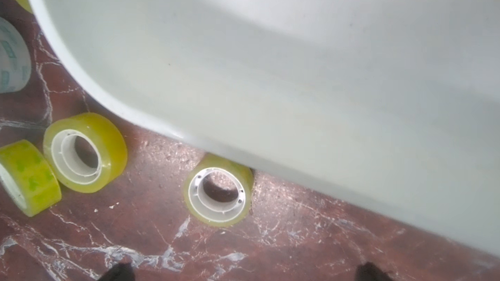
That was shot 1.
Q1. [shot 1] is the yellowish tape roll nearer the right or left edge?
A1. Left.

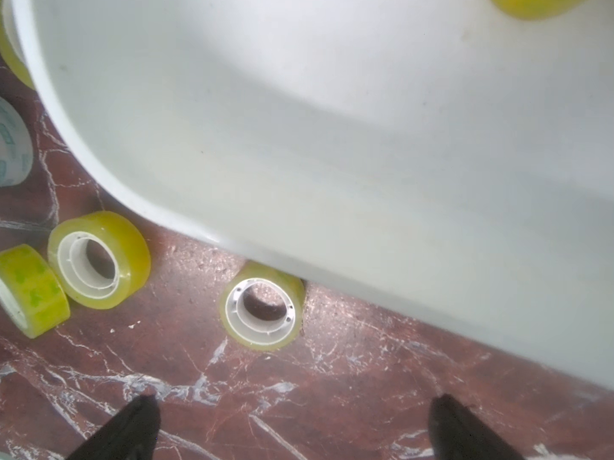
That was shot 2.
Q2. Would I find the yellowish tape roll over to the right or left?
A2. Left.

